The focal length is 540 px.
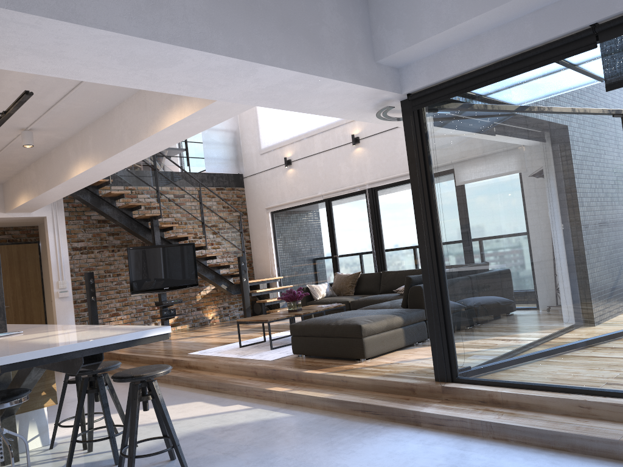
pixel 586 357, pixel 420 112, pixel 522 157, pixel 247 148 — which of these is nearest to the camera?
pixel 586 357

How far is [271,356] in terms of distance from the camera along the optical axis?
5.78 metres

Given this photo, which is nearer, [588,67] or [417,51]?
[588,67]

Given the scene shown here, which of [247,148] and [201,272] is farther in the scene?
[247,148]

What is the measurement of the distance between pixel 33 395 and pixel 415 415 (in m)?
2.85

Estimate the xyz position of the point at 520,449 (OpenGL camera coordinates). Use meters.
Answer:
(1.15, -1.14, -2.97)

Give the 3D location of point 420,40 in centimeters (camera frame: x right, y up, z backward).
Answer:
(68, 125, -335)

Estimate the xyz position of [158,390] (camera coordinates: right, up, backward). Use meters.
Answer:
(-0.92, -0.89, -3.24)

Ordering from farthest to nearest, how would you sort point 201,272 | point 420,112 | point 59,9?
1. point 201,272
2. point 420,112
3. point 59,9

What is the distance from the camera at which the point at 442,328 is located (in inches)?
150

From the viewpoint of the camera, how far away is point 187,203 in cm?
918

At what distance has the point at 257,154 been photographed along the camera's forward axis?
10884 mm

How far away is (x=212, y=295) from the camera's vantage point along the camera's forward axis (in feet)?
34.3

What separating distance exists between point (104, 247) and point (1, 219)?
62.1 inches

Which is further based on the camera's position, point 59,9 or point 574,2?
point 574,2

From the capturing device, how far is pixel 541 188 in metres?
3.29

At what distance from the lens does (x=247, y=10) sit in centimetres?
289

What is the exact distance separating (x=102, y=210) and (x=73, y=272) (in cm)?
112

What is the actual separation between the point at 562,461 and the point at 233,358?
3858mm

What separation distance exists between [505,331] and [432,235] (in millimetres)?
811

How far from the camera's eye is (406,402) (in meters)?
3.78

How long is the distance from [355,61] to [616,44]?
1472 mm

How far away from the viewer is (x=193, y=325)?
398 inches
